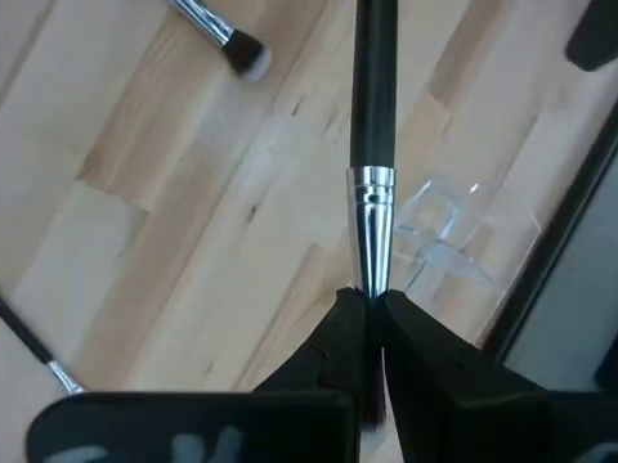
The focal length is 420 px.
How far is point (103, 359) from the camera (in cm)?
26.3
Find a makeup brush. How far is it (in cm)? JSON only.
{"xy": [246, 53], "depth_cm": 24.8}
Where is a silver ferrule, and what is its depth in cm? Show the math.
Location: (370, 180)
Endpoints: (371, 167), (371, 299)
Span in the image = 299 - 167 = 132 px
Real span: about 3.1 cm
Distance from the camera = focal length * real span / span in the image = 420 * 3.1 / 132 = 9.9 cm
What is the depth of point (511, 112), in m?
0.37
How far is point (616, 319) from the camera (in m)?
2.35
